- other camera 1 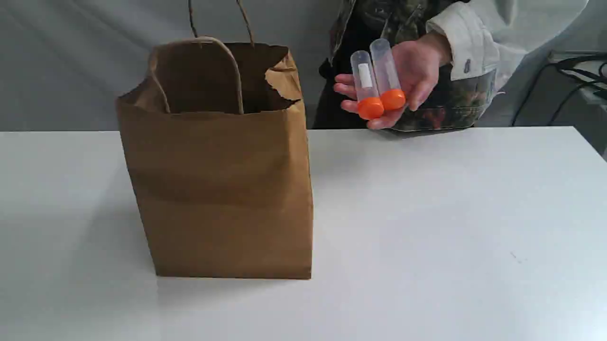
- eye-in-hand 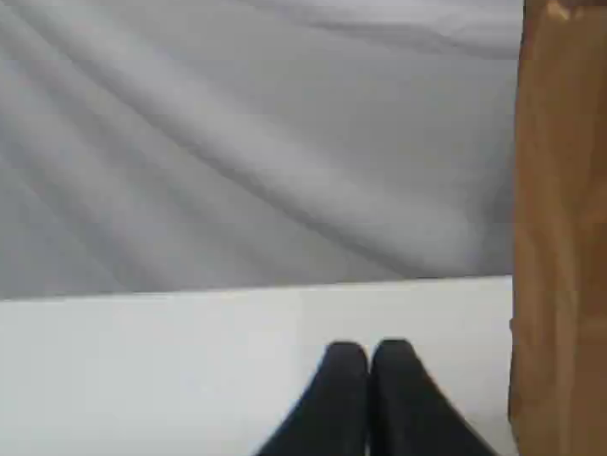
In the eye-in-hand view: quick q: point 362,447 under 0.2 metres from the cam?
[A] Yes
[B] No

A

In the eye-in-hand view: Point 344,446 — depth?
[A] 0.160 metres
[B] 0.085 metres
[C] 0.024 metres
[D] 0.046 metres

B

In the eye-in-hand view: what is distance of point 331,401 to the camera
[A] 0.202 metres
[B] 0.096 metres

B

